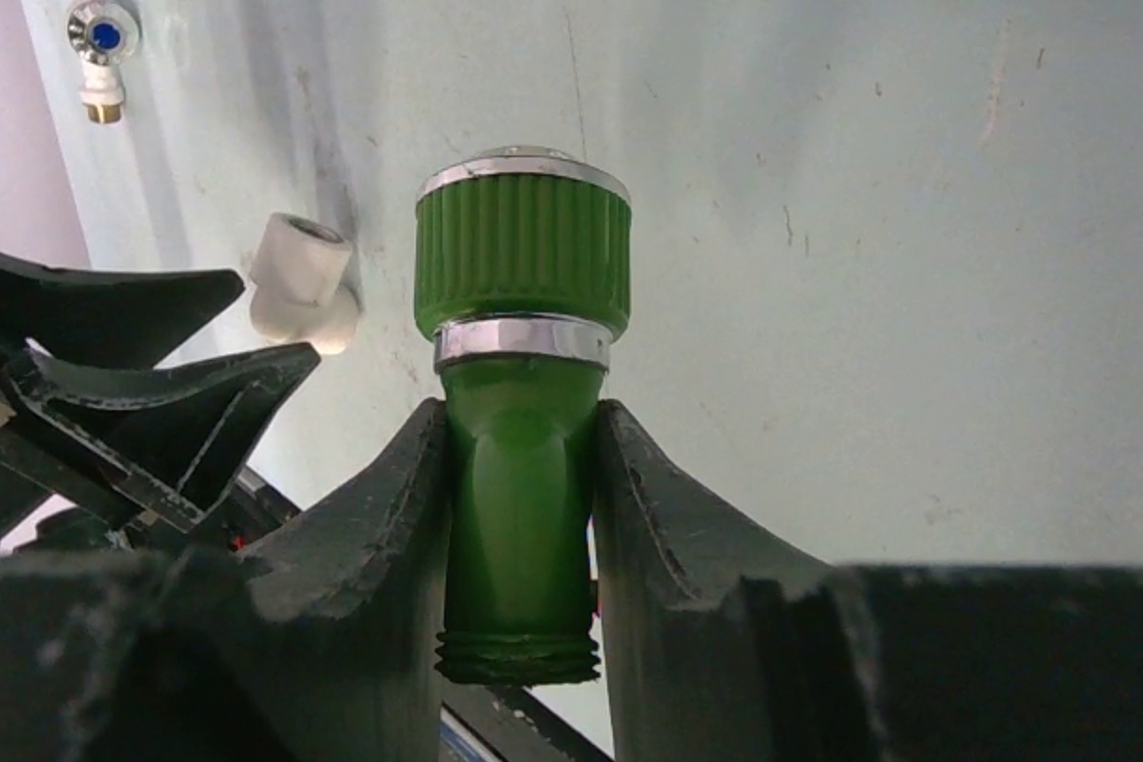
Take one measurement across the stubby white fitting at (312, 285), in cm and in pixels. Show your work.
Real size ≈ 4.8 cm
Edges: (252, 270), (355, 297)
Apparent size = √((355 − 252)² + (297 − 270)²) = 106 px
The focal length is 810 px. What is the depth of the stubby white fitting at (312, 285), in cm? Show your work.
Depth = focal length × real size ÷ apparent size = 810 × 4.8 ÷ 106 = 36.7 cm
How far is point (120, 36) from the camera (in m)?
0.477
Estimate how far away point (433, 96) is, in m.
0.288
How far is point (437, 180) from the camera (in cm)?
13.2
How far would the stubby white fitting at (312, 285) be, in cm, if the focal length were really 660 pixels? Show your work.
Depth = focal length × real size ÷ apparent size = 660 × 4.8 ÷ 106 = 29.9 cm
